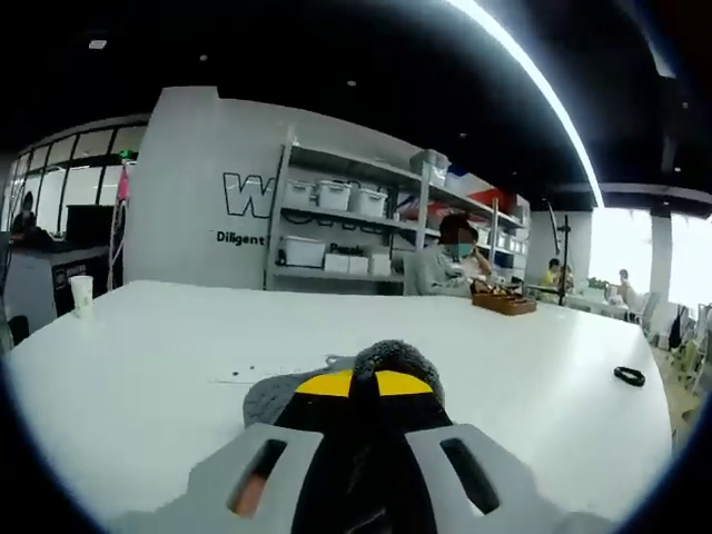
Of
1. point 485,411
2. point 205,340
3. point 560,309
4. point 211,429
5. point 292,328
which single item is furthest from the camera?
point 560,309

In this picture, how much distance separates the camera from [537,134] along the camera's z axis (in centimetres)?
211.2

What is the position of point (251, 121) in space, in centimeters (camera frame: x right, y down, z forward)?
(-120.7, -161.4, 205.8)

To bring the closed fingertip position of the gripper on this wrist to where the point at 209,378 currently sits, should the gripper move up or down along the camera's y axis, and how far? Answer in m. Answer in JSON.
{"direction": "down", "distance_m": 0.106}

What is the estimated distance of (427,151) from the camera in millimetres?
2582

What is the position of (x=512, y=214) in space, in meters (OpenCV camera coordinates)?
(3.145, -1.097, 4.081)

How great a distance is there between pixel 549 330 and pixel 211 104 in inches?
129.77

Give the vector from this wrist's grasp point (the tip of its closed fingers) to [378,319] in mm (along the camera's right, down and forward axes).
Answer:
(56, 104, 557)

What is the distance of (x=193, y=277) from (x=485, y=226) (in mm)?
4276

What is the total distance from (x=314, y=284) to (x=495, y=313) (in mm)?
1924

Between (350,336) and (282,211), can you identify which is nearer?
(350,336)

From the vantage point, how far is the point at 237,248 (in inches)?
86.57

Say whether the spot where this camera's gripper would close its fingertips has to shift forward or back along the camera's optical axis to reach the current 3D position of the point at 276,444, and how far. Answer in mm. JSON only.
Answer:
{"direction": "back", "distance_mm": 70}

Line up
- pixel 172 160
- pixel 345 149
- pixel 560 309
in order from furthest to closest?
pixel 345 149, pixel 172 160, pixel 560 309

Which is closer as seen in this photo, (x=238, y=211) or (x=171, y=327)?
(x=171, y=327)

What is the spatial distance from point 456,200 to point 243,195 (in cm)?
269.1

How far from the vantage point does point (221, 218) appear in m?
2.078

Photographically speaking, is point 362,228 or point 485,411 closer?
point 485,411

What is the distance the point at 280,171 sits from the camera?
5.747ft

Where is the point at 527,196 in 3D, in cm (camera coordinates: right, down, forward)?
(382.3, -161.6, 422.9)

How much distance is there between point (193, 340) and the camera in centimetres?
34.2

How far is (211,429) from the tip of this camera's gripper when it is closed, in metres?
0.198

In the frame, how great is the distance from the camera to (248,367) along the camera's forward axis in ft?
1.027

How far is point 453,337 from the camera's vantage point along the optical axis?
57.6cm

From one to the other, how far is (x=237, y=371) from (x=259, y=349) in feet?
0.283

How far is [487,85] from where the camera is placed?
1591mm

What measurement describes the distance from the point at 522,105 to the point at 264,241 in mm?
3293
